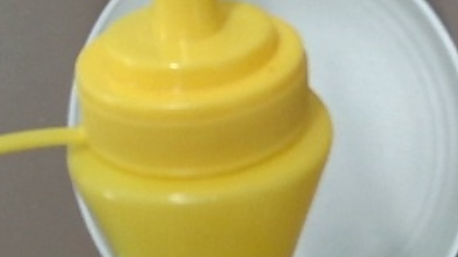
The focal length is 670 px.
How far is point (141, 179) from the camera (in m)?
0.103
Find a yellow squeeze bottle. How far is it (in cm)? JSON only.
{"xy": [196, 168], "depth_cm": 10.1}
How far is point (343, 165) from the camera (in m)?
0.306
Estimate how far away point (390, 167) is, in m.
0.297
